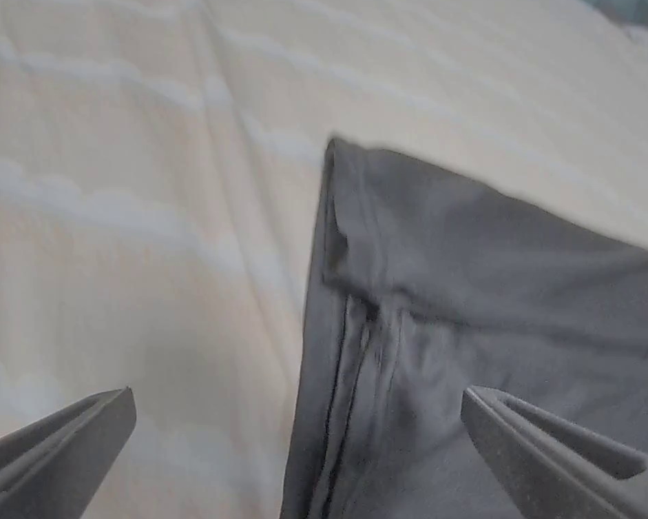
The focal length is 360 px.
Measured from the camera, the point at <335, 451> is 123mm away.
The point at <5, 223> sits 112mm from the camera.
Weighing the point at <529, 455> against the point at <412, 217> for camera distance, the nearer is the point at <529, 455>.
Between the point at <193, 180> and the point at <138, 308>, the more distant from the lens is the point at <193, 180>.
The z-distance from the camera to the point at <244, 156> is 162mm.
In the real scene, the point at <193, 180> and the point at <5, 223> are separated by 84mm, point to point.
